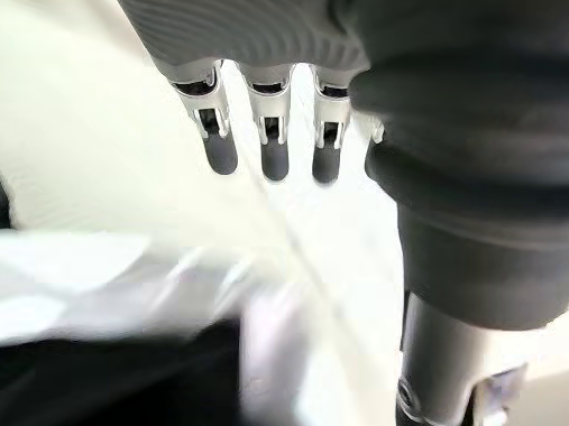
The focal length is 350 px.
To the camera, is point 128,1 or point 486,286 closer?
point 486,286

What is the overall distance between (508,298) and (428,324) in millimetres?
15

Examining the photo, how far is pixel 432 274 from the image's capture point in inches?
2.30

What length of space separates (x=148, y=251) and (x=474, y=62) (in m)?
0.190

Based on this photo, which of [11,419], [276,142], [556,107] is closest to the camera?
[556,107]

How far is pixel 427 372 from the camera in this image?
67 mm

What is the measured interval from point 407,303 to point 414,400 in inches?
0.91

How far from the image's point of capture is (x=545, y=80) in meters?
0.041

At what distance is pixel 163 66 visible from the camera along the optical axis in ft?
0.336

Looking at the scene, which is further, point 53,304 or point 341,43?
point 53,304

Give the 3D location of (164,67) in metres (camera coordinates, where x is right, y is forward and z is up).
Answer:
(-0.033, 0.103, 0.040)

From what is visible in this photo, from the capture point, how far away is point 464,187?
0.051 meters

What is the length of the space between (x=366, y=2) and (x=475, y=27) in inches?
0.69

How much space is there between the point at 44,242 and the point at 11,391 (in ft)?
0.201

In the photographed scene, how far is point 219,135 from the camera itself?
0.154 meters

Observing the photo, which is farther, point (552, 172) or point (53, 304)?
point (53, 304)

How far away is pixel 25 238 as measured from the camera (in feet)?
0.472

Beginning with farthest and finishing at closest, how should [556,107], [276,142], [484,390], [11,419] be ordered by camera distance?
[276,142]
[11,419]
[484,390]
[556,107]

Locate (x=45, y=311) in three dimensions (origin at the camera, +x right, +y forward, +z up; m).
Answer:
(-0.091, 0.133, -0.038)

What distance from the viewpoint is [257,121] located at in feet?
0.524

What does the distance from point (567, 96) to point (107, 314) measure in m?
0.169

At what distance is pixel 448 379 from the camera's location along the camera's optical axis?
64 mm

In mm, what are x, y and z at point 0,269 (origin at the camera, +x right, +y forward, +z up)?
(-103, 129, -21)
